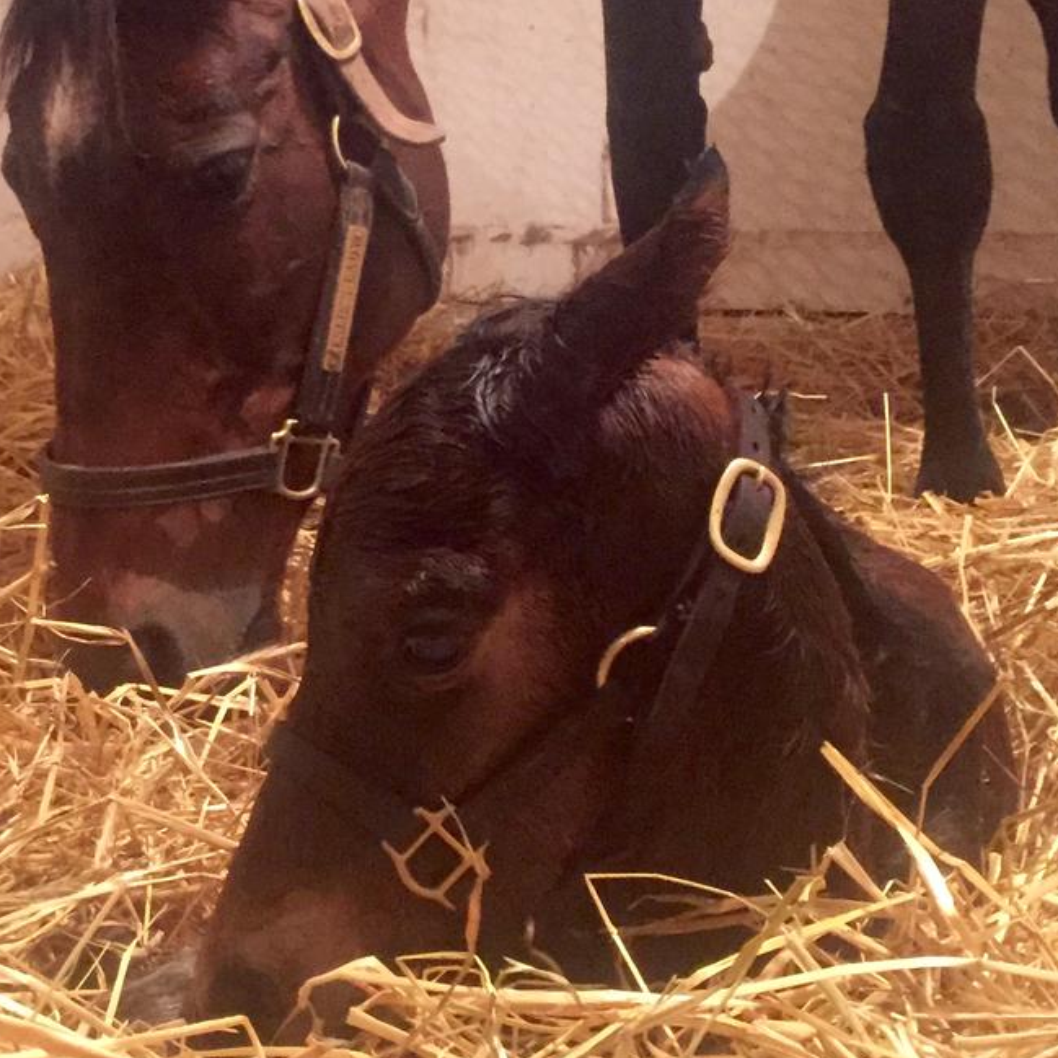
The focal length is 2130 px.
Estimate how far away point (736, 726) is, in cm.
100.5
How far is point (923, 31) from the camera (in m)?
1.604
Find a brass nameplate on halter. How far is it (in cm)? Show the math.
Pixel: (346, 295)
Endpoints: (331, 374), (359, 222)
Span in the image = √((359 − 331)² + (374 − 222)²) = 155 px
Physical span ≈ 10.2 cm
Depth = focal length × physical span ÷ span in the image = 2130 × 10.2 ÷ 155 = 140.2 cm
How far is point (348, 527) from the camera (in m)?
1.004
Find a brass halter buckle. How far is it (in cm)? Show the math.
Pixel: (771, 520)
Endpoints: (745, 571), (749, 457)
Span in the image = √((749 − 745)² + (571 − 457)²) = 114 px
Physical span ≈ 5.3 cm
Depth = focal length × physical span ÷ span in the image = 2130 × 5.3 ÷ 114 = 99.0 cm
